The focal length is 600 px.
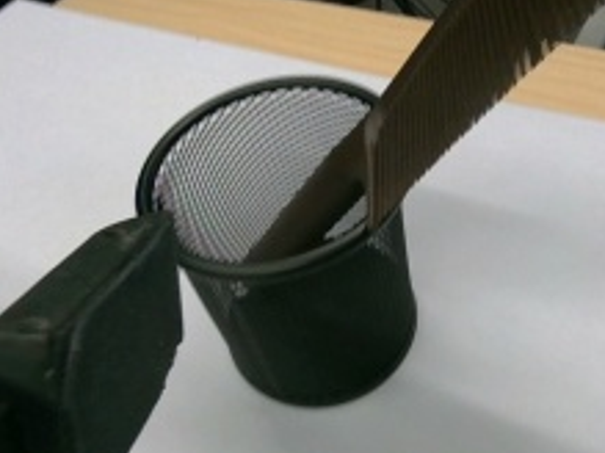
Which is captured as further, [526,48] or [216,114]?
[216,114]

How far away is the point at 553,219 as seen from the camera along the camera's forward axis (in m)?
0.277

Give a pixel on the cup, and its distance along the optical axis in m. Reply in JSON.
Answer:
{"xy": [302, 291], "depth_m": 0.182}

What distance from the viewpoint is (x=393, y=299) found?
0.220 m

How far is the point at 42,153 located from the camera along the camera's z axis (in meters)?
0.384

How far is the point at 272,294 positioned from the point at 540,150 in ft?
0.635

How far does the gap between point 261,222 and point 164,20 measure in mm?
325

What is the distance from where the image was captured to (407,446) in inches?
8.87

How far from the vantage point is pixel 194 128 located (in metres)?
0.219

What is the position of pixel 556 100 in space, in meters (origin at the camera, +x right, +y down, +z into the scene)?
(0.159, -0.079, 0.360)

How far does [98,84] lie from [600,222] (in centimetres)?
33.3

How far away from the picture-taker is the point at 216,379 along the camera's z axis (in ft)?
0.853

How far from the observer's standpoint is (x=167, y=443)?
24.6cm

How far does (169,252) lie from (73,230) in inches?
10.29

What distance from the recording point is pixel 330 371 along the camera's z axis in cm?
22.4

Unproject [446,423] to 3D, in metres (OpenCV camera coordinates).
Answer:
(0.055, 0.076, 0.228)

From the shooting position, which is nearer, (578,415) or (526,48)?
(526,48)

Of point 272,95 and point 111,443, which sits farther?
point 272,95
